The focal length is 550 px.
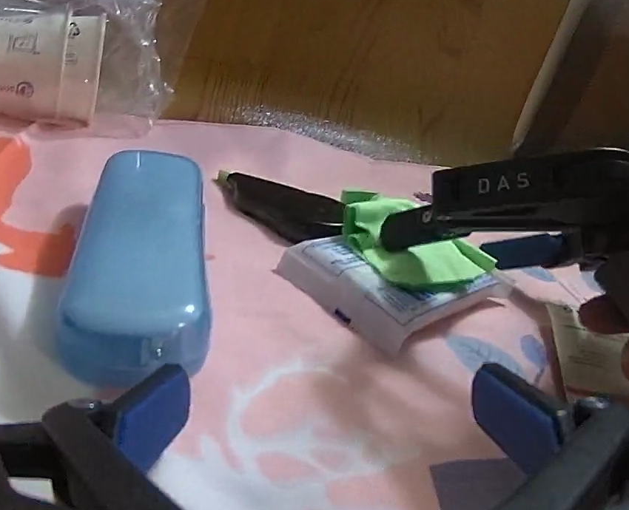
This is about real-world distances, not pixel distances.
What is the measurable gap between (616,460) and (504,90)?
525 mm

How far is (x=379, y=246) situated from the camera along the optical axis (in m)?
0.270

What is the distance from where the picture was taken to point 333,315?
9.84 inches

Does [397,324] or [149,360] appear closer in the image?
[149,360]

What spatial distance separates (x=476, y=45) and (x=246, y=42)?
0.734 ft

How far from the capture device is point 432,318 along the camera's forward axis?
253 mm

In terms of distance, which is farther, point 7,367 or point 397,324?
point 397,324

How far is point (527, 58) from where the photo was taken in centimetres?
51.4

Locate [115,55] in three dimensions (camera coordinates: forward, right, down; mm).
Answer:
(366, -146, -144)

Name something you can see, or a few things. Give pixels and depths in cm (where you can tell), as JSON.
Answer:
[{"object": "green cloth", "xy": [422, 254], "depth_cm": 27.4}, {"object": "blue glasses case", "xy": [137, 269]}, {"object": "white tissue packet", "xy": [385, 298], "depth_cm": 24.4}]

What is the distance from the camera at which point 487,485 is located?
0.586 ft

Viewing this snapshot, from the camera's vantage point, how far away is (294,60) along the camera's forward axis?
0.480m

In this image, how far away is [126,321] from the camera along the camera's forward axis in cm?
16.5

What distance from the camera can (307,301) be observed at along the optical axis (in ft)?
0.835

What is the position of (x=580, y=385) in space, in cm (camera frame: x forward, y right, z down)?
(23.1, 12.4, 6.2)

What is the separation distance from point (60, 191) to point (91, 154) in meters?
0.062

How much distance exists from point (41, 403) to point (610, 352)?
0.265m

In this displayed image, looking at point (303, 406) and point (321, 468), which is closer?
point (321, 468)
